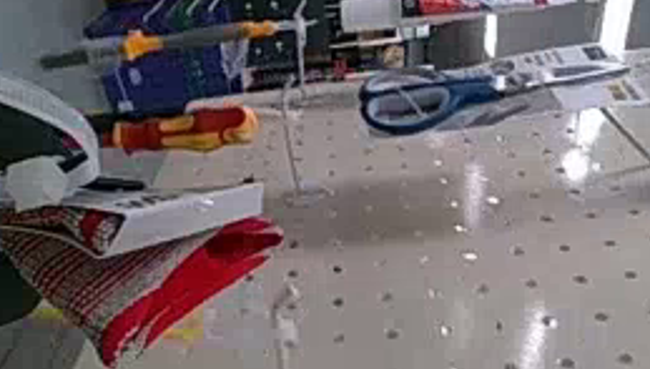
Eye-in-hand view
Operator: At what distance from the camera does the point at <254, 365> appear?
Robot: roughly 294 mm
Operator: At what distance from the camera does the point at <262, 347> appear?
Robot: roughly 304 mm
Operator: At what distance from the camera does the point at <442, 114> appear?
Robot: roughly 346 mm
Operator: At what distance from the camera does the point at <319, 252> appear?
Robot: roughly 367 mm
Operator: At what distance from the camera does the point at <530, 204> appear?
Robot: roughly 385 mm
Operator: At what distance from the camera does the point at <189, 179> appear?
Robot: roughly 466 mm
